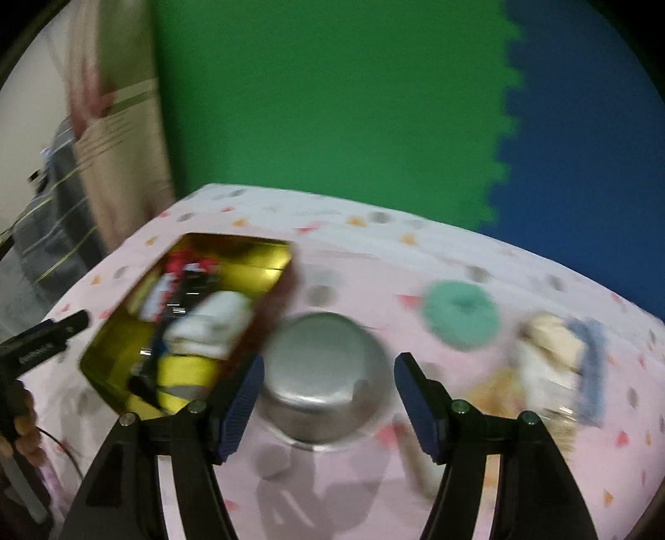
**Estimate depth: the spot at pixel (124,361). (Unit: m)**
around 0.219 m

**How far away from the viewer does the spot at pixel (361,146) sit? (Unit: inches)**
around 14.4 in

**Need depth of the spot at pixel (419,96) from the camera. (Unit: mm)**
around 270 mm

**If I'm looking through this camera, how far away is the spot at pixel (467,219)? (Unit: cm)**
around 35.6 cm

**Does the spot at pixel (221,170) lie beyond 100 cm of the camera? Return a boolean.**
false

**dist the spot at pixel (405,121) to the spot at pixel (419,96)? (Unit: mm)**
around 47 mm

